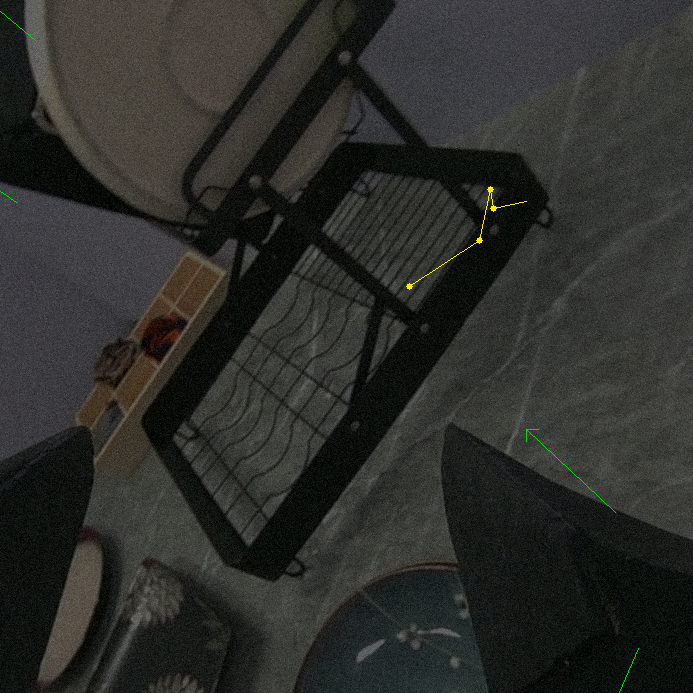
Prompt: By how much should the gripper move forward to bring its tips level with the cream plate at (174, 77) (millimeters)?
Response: 269

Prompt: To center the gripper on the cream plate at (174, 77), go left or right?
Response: left

